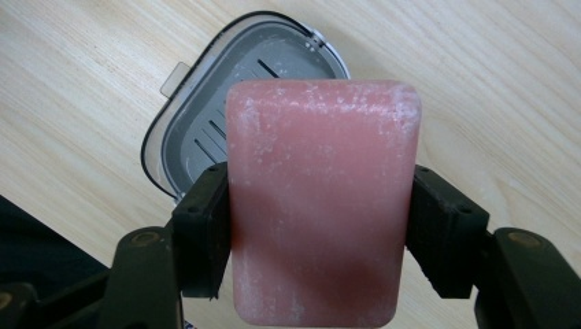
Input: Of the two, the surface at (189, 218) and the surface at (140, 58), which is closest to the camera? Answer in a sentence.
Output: It's the surface at (189, 218).
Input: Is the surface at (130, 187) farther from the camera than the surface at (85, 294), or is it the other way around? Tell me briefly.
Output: the surface at (130, 187)
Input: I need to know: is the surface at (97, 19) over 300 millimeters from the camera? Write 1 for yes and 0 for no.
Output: 0
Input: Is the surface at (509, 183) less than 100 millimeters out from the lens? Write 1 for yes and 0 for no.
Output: 0
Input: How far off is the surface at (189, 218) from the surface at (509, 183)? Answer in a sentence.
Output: I'd say 234 millimeters.
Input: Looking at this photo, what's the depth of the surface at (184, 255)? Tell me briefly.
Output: 70 millimeters.
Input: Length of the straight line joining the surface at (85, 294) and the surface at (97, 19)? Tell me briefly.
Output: 215 millimeters
